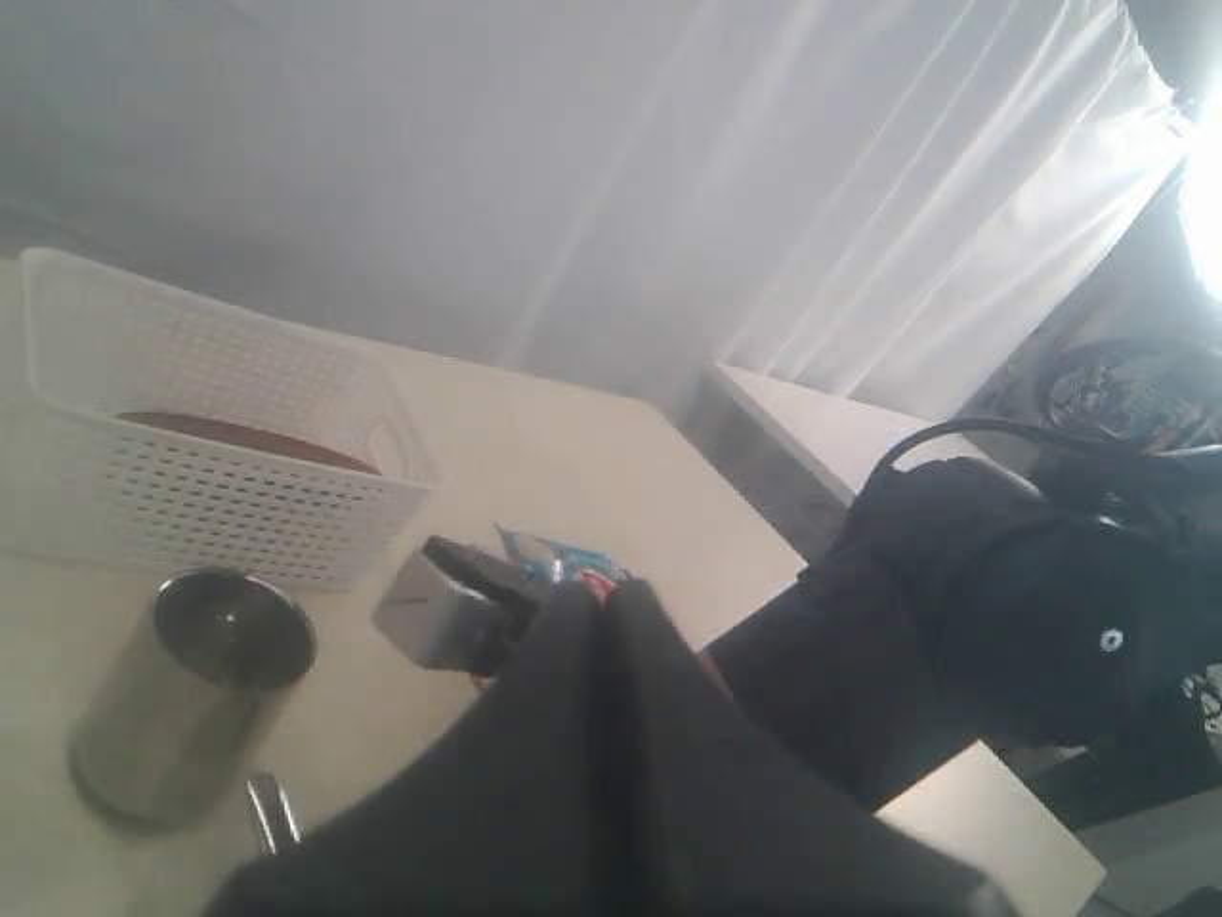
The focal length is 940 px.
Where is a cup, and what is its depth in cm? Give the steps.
Pixel: (193, 688)
Endpoints: (121, 653), (251, 741)
Span in pixels = sqrt((251 - 121)^2 + (741 - 653)^2) = 157 px
Physical span ≈ 5.8 cm
Depth = focal length * physical span / span in pixels = 940 * 5.8 / 157 = 34.7 cm
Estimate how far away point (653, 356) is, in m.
1.572
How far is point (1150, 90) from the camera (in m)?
2.001
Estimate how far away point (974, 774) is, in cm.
87.4
